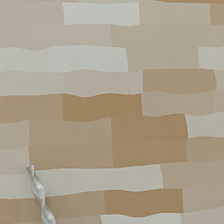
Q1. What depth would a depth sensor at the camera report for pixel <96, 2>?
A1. The camera is 21.8 cm from pixel <96, 2>.

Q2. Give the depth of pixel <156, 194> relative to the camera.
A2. Roughly 21.6 cm from the viewpoint.

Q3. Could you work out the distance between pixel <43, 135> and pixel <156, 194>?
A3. Just about 6.0 cm.

